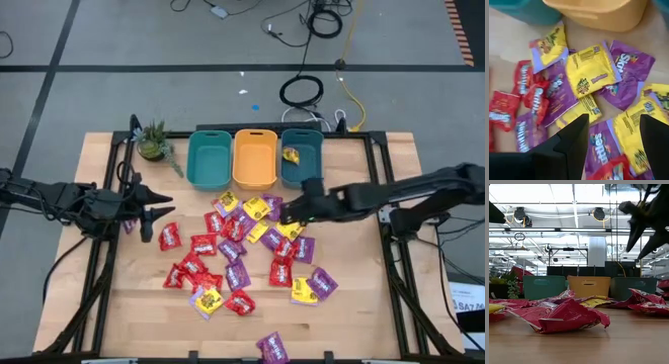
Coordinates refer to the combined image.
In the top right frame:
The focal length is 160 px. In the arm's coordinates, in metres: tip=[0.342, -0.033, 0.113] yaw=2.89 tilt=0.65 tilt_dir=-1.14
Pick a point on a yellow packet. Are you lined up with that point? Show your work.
Yellow packet: pixel (589, 70)
Where the gripper would land if lowered vertically: (647, 115)
Gap right in the image ≈ -0.080 m
Gap up in the image ≈ 0.066 m
Image right, in the arm's axes = (cos(yaw), sin(yaw)) = (cos(2.89), sin(2.89)) = (-0.969, 0.249)
Image up, in the arm's axes = (-sin(yaw), cos(yaw)) = (-0.249, -0.969)
Move = gap right × image right + gap up × image up = -0.080 × (-0.969, 0.249) + 0.066 × (-0.249, -0.969) = (0.061, -0.084) m
Target = tip + move = (0.342, -0.033) + (0.061, -0.084) = (0.403, -0.117) m
Length of the move = √(0.061² + (-0.084)²) = 0.104 m
Lined up (within 0.02 m)? 0.104 ≥ 0.02, so no
